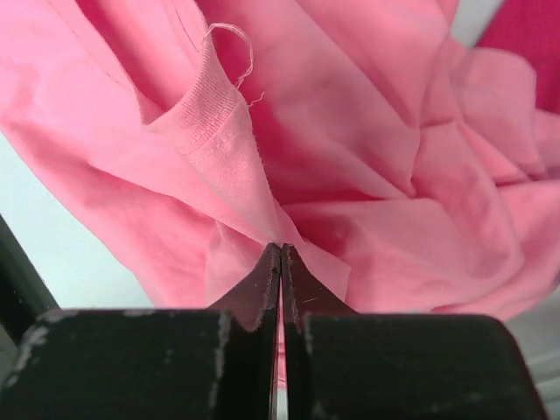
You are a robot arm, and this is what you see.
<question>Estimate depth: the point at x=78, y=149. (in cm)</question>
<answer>20 centimetres</answer>
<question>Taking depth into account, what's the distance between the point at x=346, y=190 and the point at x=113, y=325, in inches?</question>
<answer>6 inches</answer>
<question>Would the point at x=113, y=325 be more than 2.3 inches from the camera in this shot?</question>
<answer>no</answer>
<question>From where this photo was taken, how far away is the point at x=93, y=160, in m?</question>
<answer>0.20 metres</answer>
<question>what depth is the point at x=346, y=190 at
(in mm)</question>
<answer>188 millimetres</answer>
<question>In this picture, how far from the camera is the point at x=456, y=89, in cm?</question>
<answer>19 centimetres</answer>
